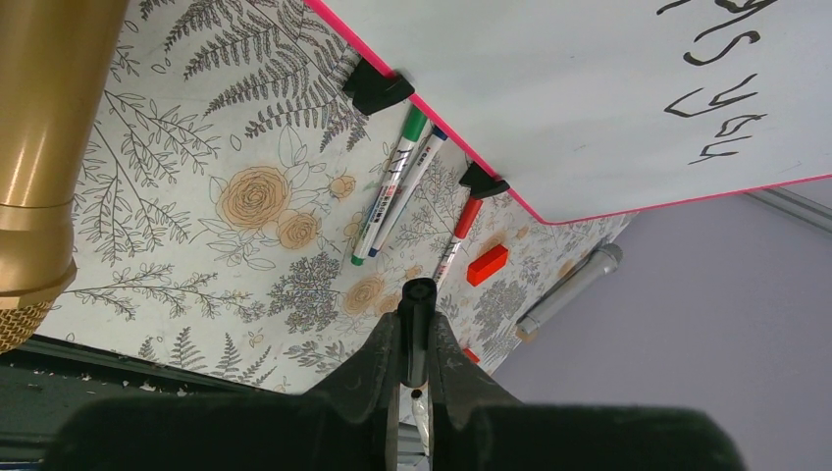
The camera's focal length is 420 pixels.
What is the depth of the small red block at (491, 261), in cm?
48.0
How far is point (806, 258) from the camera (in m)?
0.707
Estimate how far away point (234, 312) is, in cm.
26.9
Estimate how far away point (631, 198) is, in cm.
40.1
